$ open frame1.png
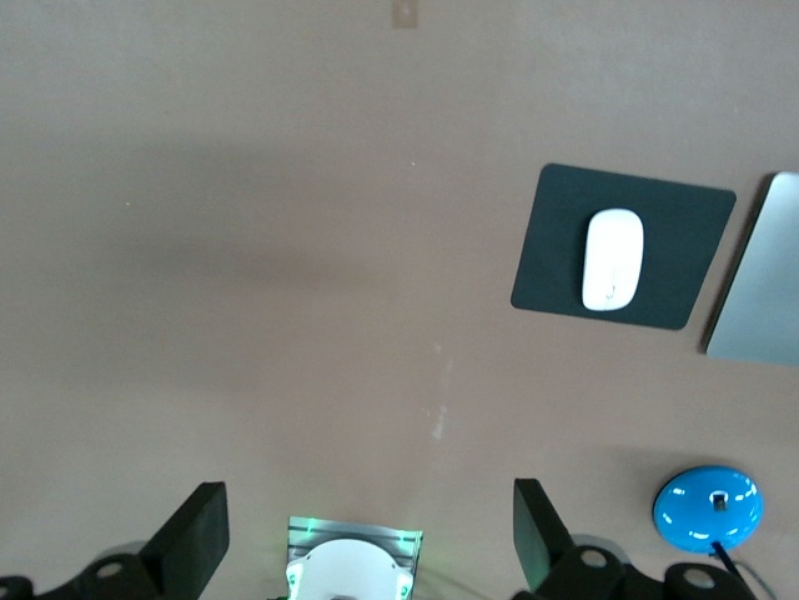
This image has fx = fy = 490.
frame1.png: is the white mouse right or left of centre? right
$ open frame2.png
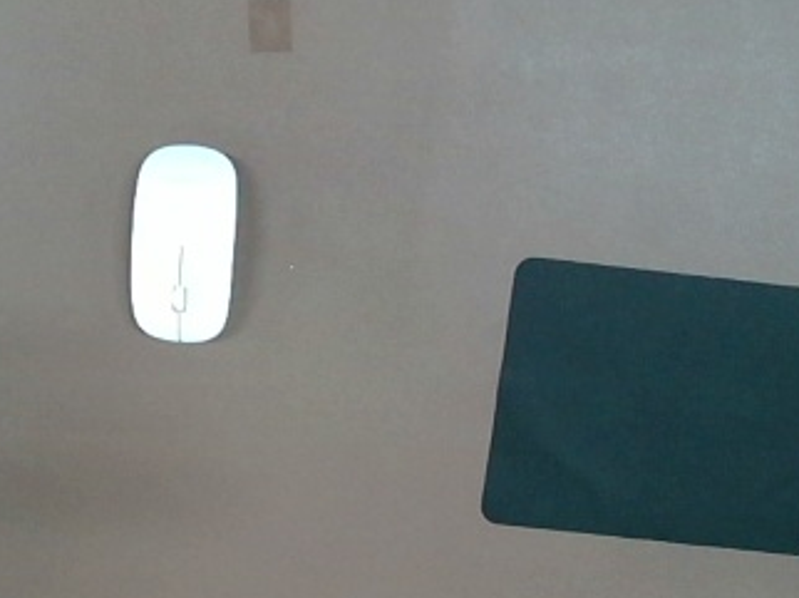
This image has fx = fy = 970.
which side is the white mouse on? left
